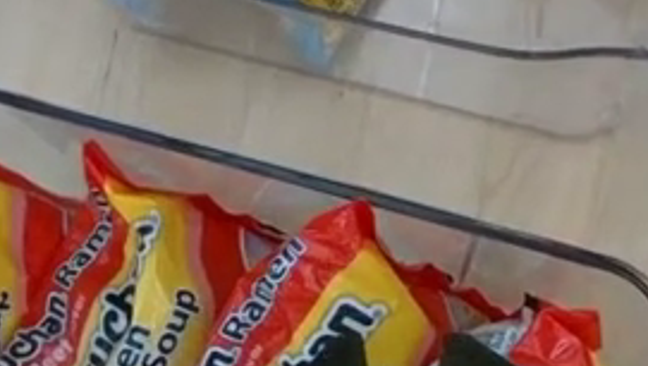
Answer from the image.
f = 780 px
pixel (512, 101) depth value	0.31 m
camera range to pixel (551, 99)	0.31 m
distance camera to pixel (625, 147)	0.30 m
sensor-to-pixel (304, 72) distance	0.32 m
dist pixel (1, 72) to pixel (637, 221)	0.27 m
pixel (637, 221) to pixel (362, 235) depth separation	0.09 m
range pixel (512, 101) to pixel (625, 147)	0.05 m
depth to pixel (1, 72)	0.35 m
